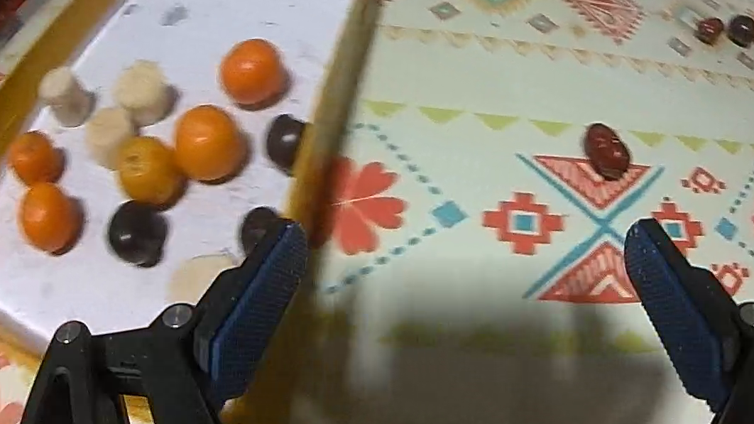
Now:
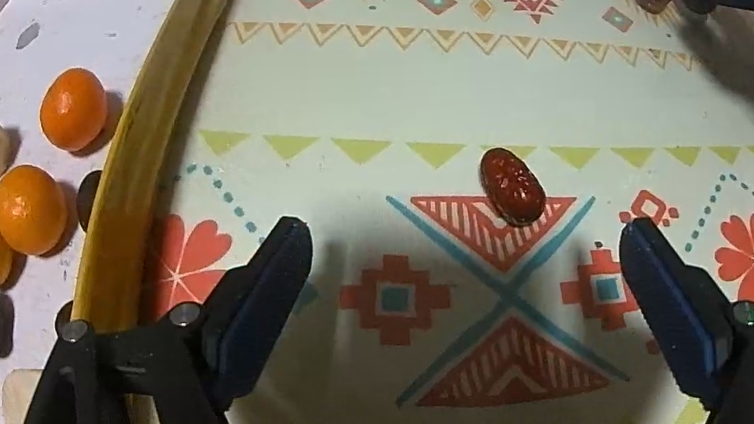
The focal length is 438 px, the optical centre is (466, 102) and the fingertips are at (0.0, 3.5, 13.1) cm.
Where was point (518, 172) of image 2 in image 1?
[614, 141]
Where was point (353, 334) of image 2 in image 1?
[492, 245]
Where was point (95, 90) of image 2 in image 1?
[275, 59]
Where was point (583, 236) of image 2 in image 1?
[655, 193]
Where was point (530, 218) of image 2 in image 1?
[619, 176]
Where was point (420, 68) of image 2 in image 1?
[534, 70]
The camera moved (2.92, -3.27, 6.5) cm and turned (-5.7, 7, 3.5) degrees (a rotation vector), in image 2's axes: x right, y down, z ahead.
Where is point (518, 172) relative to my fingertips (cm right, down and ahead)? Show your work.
Match in image 1: (614, 141)
Lens distortion: small
With the camera's turn undone = (614, 141) rotated by (5.7, -7, -3.5) degrees = (557, 90)
Disparity in y = 90 - 172 = -82 px
Pixels from centre = 90 - 102 = -12 px
Depth = (focal length × move down - pixels from centre × move ahead) / disparity = (438 × (-3.27) - (-12) × 6.5) / (-82) = (-1432.26 - (-78)) / (-82) = -1354.26 / (-82) = 16.5 cm
Right of the camera = (x - centre x) × depth / focal length = (518 - 466) × 16.5 / 438 = 2.0 cm
Down from the camera = (y - centre y) × depth / focal length = (172 - 102) × 16.5 / 438 = 2.6 cm
From the fingertips = (right, down, depth) - fingertips = (2.0, 2.6, 16.5) - (0.0, 3.5, 13.1) = (2.0, -0.9, 3.4) cm
Is that point where the fingertips would close? no
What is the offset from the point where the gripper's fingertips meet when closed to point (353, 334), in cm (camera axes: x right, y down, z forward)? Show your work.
Match in image 1: (492, 245)
Lens distortion: too large to triangulate
Estimated depth ≈ 12.7 cm
Right of the camera ≈ -3.8 cm
Down from the camera ≈ 7.7 cm
From the fingertips = (right, down, depth) - fingertips = (-3.8, 7.7, 12.7) - (0.0, 3.5, 13.1) = (-3.8, 4.2, -0.4) cm
Is that point where the fingertips would close? no
